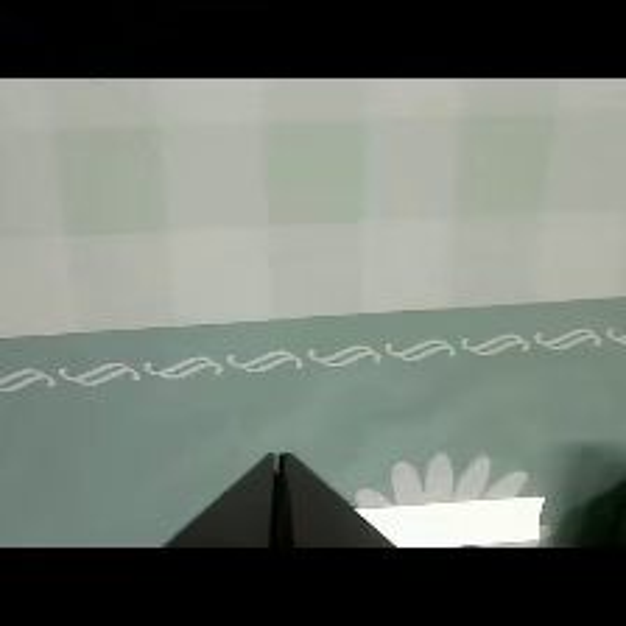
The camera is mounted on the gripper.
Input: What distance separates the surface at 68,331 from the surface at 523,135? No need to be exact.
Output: 22 centimeters
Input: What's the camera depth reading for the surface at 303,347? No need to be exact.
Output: 30 centimeters
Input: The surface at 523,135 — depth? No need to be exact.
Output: 28 centimeters
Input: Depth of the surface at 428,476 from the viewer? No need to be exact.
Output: 33 centimeters
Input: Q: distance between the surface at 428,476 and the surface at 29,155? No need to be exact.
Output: 24 centimeters
